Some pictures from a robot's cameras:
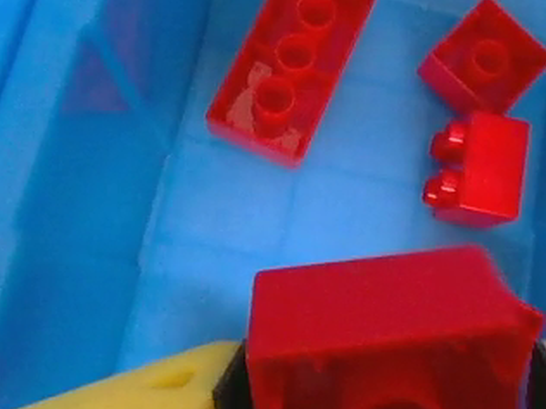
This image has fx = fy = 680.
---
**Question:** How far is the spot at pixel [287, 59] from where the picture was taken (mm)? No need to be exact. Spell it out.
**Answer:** Two hundred fourteen millimetres.

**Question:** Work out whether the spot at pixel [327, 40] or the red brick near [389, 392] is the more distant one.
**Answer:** The spot at pixel [327, 40].

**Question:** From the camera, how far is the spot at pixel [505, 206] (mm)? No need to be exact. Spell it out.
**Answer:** Two hundred one millimetres.

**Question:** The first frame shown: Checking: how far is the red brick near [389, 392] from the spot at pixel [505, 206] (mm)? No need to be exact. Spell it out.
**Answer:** One hundred thirty-five millimetres.

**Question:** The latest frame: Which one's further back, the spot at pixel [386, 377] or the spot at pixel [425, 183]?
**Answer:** The spot at pixel [425, 183].

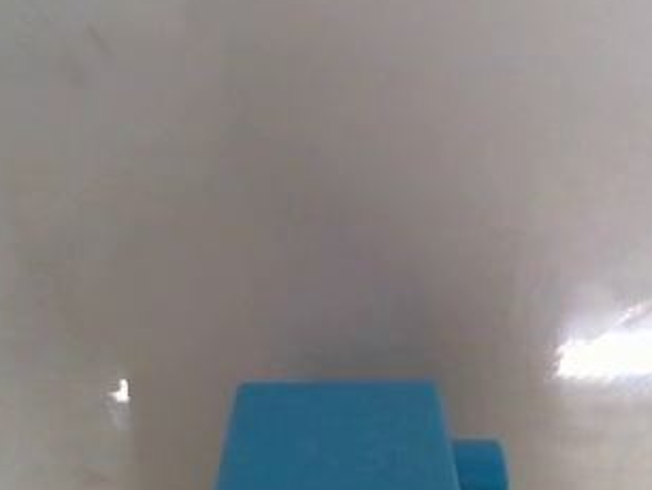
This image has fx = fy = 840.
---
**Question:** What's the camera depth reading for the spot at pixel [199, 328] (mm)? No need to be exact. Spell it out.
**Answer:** Ninety-three millimetres.

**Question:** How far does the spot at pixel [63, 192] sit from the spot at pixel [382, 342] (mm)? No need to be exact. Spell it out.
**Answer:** Thirty-seven millimetres.

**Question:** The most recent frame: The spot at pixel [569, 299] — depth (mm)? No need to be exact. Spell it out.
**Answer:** Ninety-two millimetres.

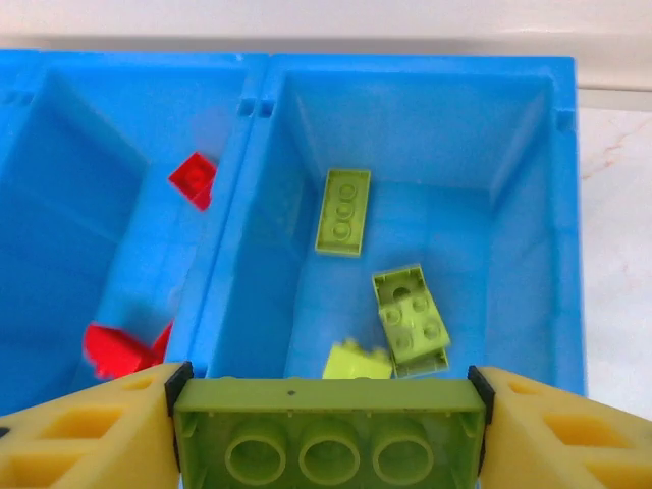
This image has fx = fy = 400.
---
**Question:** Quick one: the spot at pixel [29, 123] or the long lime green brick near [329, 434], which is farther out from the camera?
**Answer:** The spot at pixel [29, 123].

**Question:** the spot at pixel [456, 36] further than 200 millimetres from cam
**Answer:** Yes.

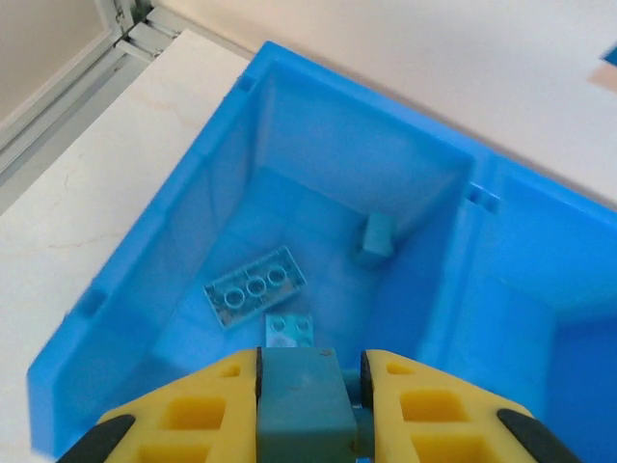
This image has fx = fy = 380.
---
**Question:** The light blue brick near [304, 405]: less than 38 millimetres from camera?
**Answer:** No.

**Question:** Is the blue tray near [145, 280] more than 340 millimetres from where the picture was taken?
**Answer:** No.

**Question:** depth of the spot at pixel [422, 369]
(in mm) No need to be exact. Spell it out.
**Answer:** Seventy-nine millimetres.

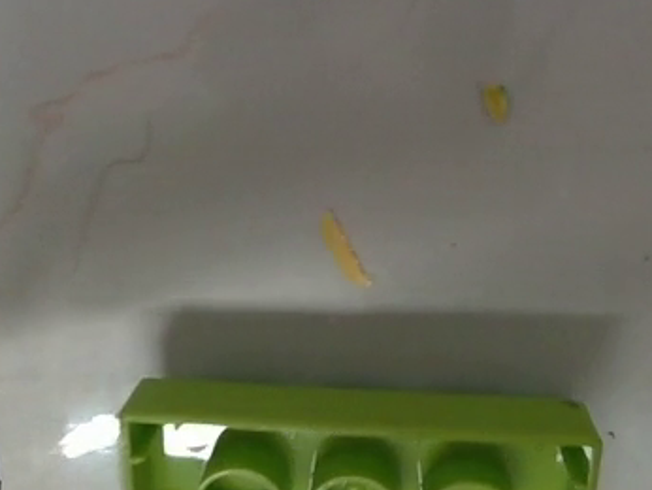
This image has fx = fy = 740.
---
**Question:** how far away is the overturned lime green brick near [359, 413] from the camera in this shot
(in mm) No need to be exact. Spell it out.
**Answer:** One hundred three millimetres.

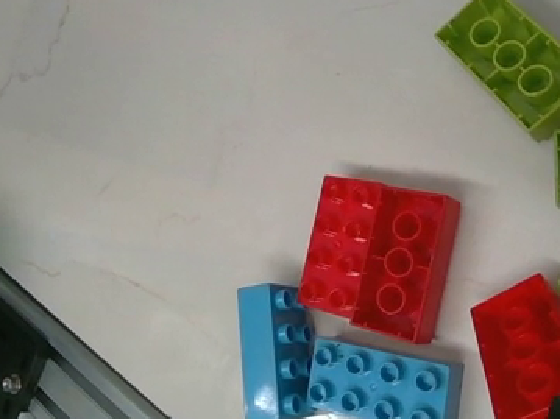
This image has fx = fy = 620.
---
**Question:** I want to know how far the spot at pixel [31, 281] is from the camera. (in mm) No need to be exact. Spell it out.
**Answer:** Four hundred forty-one millimetres.

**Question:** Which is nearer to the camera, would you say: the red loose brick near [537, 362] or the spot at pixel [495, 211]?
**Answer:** The red loose brick near [537, 362].

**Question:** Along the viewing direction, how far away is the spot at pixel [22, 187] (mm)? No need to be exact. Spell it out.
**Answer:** Four hundred sixty-nine millimetres.

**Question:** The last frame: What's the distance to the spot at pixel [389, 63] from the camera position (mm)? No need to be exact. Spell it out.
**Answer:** Three hundred nine millimetres.

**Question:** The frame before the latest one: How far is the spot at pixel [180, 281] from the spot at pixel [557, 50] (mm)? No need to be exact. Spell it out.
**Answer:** Sixty-one millimetres.

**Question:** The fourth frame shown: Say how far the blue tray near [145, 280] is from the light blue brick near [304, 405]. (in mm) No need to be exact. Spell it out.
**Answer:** One hundred thirty-four millimetres.

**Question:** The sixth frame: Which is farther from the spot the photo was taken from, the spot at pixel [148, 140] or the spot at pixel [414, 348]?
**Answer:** The spot at pixel [148, 140].

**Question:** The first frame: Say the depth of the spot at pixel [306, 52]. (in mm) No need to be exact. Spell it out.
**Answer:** Two hundred ten millimetres.

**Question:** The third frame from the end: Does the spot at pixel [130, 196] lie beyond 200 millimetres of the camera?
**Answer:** Yes.

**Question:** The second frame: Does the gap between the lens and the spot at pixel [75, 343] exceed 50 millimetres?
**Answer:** Yes.

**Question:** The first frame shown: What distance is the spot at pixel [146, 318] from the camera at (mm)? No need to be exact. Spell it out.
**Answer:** Two hundred twenty-one millimetres.

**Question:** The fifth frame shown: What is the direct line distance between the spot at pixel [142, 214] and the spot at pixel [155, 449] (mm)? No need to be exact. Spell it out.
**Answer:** Thirty-four millimetres.

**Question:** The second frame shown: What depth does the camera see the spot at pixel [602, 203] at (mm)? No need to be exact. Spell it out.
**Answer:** Eighty-nine millimetres.

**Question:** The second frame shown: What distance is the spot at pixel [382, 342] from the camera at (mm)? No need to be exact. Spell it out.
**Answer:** Ninety-three millimetres.

